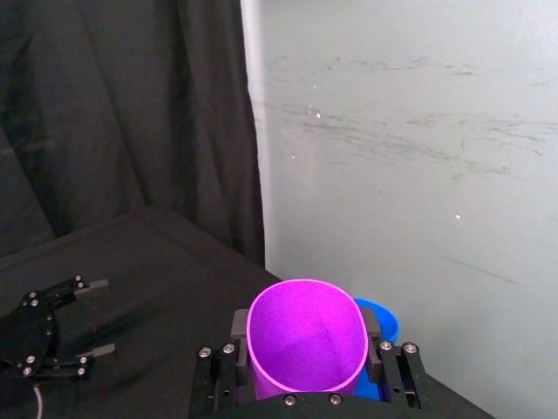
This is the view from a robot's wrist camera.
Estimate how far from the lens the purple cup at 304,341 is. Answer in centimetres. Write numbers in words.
seventeen centimetres
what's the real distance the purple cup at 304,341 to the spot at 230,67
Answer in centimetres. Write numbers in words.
seventy-four centimetres
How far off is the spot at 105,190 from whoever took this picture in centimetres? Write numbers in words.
seventy-five centimetres
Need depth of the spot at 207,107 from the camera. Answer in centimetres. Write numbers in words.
eighty-one centimetres
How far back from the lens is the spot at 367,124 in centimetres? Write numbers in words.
sixty-six centimetres
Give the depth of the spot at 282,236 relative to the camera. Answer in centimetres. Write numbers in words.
one hundred one centimetres
